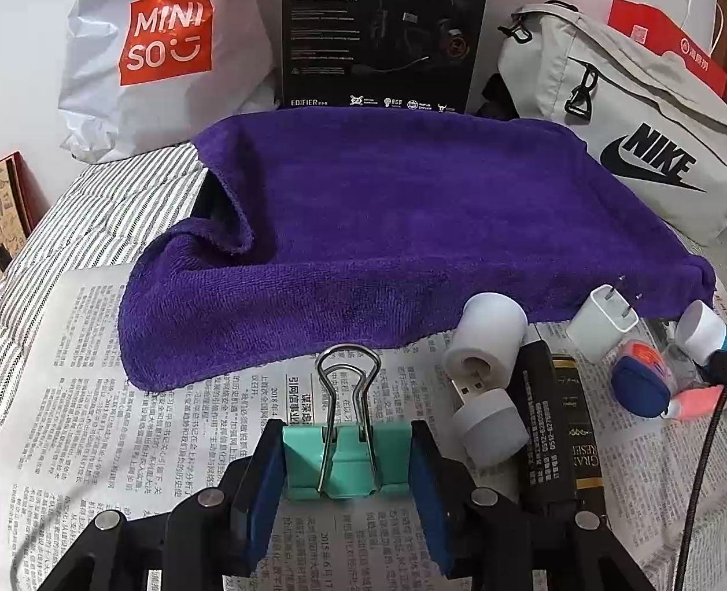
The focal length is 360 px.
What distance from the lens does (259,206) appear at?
0.691 feet

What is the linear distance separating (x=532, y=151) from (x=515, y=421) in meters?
0.291

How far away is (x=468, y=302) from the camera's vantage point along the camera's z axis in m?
0.144

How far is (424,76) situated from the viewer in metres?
0.339

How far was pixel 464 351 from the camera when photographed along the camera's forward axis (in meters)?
0.127

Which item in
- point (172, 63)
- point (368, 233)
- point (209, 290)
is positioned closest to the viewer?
point (209, 290)

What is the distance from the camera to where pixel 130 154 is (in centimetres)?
28.9

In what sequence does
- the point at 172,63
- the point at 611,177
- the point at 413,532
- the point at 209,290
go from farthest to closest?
the point at 611,177 → the point at 172,63 → the point at 209,290 → the point at 413,532

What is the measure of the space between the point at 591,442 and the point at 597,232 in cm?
19.1

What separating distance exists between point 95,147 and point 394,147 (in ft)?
0.999

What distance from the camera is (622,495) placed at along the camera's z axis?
0.103m

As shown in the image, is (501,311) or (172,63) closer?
(501,311)

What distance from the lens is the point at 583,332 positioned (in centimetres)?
15.5

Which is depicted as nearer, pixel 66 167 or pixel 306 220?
pixel 306 220

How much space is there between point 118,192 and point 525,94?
44.0cm

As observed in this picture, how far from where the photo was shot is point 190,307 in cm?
12.0

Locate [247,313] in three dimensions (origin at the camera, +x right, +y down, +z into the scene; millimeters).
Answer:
(-43, 6, 127)

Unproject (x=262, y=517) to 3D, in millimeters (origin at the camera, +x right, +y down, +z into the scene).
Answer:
(-24, 53, 70)

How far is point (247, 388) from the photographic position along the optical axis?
0.132 meters

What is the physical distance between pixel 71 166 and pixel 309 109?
31.4 cm

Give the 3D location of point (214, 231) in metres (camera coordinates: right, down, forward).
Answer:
(-0.068, -0.031, 0.151)
